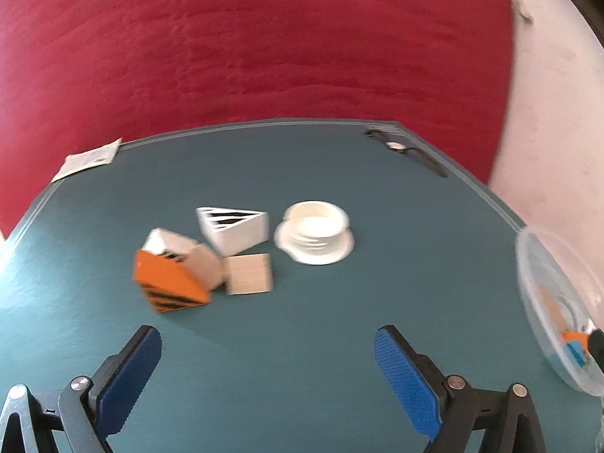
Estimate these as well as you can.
Moving the orange striped block near x=169, y=280 so it sits at the red quilted cover near x=247, y=39: farther from the camera, or closer to the camera?
Farther
Pretend the robot grabs the wristwatch and brings it to the orange striped block near x=169, y=280. Does the gripper carry it left or right in the frame?
Left
If the robot picked up the white striped wedge and carried it to the red quilted cover near x=247, y=39, would that object end up farther from the camera or closer to it than where it started?
Farther
Picture-wise, does getting the white striped wedge to the wristwatch require moving it down or up?
Up
